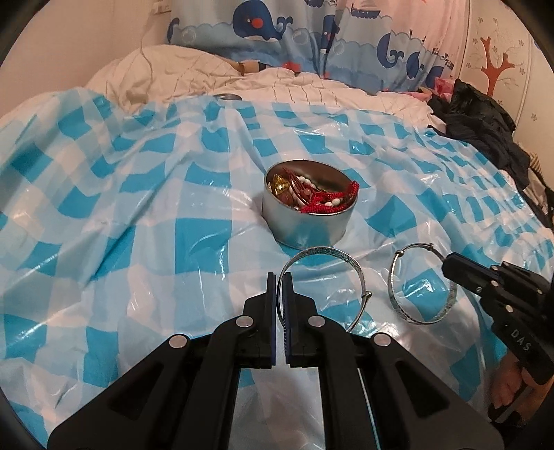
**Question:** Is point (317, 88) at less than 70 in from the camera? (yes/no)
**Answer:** yes

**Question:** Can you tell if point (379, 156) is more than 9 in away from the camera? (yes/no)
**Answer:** yes

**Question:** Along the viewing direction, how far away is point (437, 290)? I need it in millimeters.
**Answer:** around 175 mm

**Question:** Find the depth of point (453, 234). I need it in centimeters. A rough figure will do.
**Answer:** around 21 cm

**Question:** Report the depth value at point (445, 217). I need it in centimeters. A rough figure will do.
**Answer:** around 23 cm

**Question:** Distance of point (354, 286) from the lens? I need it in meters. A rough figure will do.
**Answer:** around 0.19 m

